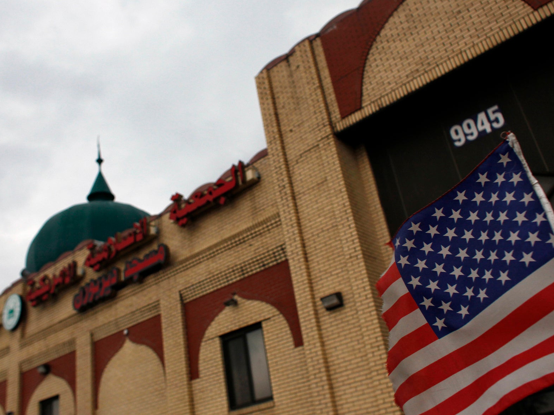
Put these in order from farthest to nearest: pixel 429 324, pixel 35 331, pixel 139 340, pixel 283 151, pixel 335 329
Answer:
pixel 35 331 → pixel 139 340 → pixel 283 151 → pixel 335 329 → pixel 429 324

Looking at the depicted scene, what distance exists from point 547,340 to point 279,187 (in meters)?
7.31

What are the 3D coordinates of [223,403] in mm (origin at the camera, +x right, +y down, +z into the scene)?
(-1101, 4051, 10718)

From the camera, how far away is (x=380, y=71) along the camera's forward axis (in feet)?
32.5

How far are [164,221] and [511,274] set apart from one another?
10.3 m

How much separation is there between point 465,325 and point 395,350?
849 millimetres

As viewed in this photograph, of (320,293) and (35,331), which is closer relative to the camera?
(320,293)

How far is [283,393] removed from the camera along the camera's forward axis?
9.85 metres

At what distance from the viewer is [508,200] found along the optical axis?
437 centimetres

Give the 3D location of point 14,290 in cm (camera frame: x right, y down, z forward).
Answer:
(-886, 282, 1742)

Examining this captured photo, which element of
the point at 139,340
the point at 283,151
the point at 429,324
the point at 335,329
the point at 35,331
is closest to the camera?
the point at 429,324

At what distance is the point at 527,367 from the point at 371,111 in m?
6.64

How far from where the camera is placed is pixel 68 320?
49.6 feet

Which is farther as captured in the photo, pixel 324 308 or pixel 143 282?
pixel 143 282

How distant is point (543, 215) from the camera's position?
13.4 ft

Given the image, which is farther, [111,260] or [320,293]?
[111,260]

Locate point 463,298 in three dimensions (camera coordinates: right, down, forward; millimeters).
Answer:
(1592, 778, 4457)

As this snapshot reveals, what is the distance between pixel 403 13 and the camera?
9.86 metres

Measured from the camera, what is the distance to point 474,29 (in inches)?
348

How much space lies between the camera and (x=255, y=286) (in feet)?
35.8

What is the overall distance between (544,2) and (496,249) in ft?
18.8

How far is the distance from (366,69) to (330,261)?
3.80m

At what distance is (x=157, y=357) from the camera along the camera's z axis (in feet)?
40.7
